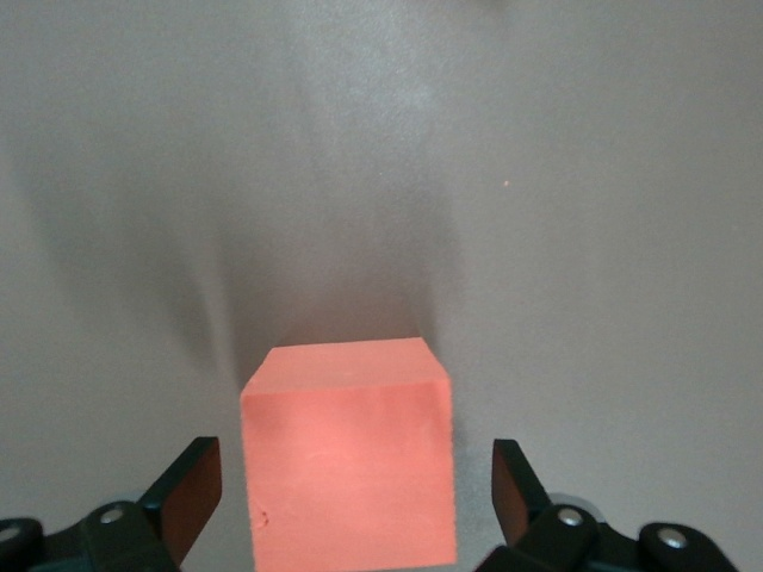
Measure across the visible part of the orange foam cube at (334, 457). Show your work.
Real span ≈ 6.1 cm
Endpoints: (245, 464), (452, 450)
Span in the image = sqrt((452 - 245)^2 + (464 - 450)^2) = 207 px
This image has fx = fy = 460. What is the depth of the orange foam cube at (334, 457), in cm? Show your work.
Distance from the camera = focal length * real span / span in the image = 460 * 6.1 / 207 = 13.6 cm
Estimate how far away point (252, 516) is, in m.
0.14
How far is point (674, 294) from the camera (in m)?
0.20
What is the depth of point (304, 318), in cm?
18.9
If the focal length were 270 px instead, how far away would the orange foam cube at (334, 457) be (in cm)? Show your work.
Distance from the camera = focal length * real span / span in the image = 270 * 6.1 / 207 = 8.0 cm
